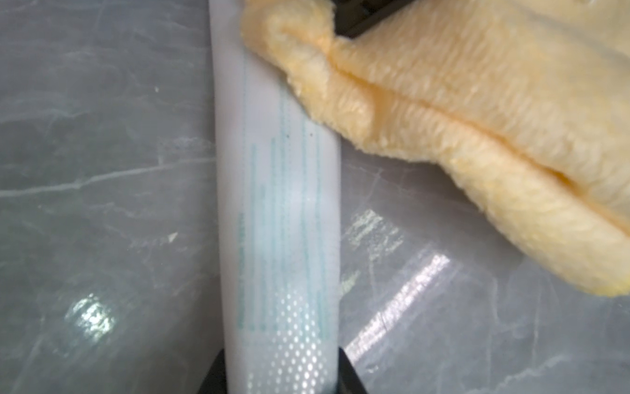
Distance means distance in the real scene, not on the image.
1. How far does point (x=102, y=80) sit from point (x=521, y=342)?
16.5 centimeters
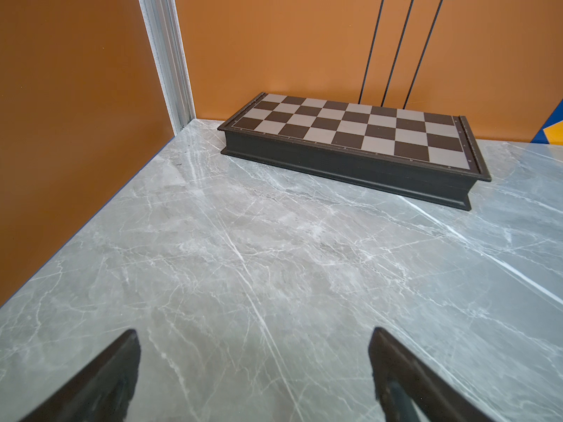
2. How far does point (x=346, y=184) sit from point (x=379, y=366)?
24.8 centimeters
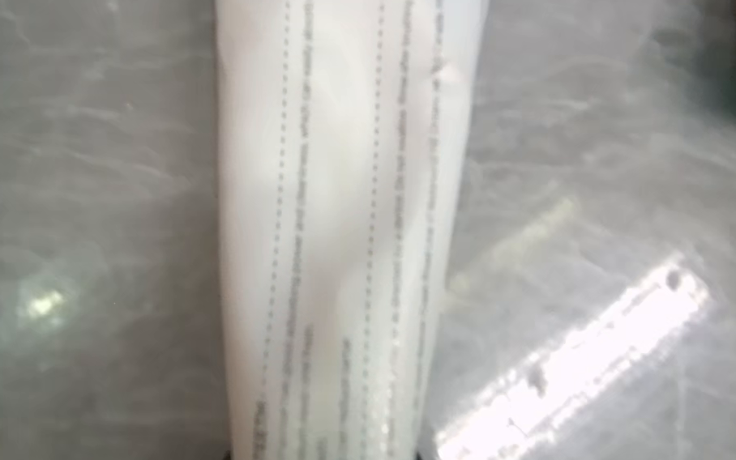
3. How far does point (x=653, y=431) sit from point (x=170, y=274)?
9.7 centimeters
